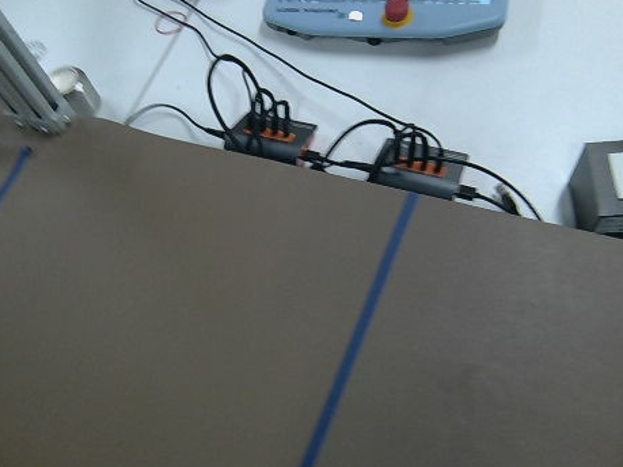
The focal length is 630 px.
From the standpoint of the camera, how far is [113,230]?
54.1cm

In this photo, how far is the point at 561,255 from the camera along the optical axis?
52.2cm

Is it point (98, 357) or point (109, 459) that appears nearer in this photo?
point (109, 459)

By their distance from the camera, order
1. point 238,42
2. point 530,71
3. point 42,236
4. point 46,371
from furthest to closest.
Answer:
point 238,42 > point 530,71 > point 42,236 > point 46,371

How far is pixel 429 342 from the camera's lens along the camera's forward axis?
493mm

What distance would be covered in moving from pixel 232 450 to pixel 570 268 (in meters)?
0.305

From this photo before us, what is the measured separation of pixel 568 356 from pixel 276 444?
23.3cm

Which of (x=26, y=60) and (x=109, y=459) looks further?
(x=26, y=60)

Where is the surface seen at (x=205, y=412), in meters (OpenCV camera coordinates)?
(-0.081, 0.137, 0.472)

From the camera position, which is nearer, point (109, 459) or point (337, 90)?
point (109, 459)

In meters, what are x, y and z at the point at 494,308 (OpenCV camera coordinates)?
(0.145, 0.060, 0.504)

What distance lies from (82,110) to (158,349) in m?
0.326

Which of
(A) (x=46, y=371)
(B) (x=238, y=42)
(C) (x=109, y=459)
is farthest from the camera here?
(B) (x=238, y=42)

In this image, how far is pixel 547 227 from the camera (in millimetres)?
534

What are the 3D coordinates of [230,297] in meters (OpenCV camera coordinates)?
(-0.067, 0.053, 0.511)

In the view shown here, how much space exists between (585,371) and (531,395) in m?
0.046

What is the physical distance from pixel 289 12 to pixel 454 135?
0.250 meters

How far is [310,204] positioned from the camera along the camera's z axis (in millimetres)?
547

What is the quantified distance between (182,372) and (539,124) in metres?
0.421

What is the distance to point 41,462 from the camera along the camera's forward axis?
0.459 m

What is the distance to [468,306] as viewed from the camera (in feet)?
1.655

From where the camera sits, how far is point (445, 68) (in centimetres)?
68.4

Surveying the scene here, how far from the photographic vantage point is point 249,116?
2.229 ft
